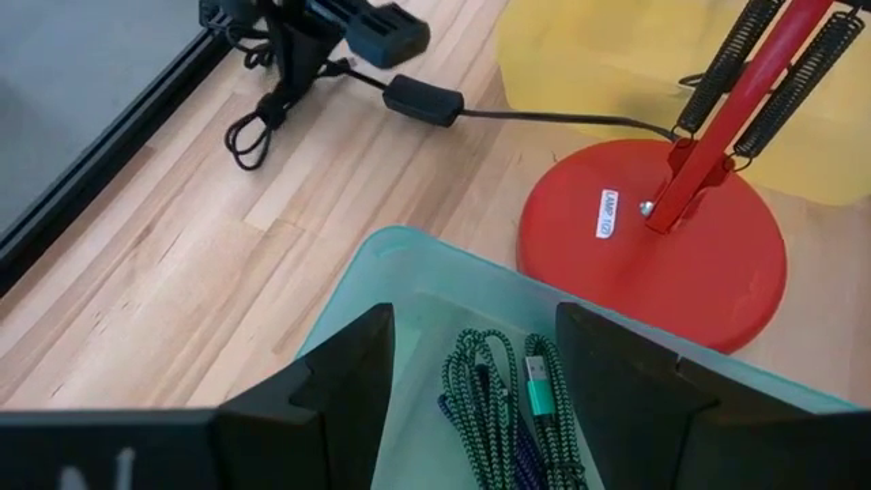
forward distance from fingertips along the tool axis to the teal bin @ column 452, row 293 (m) ... 0.149
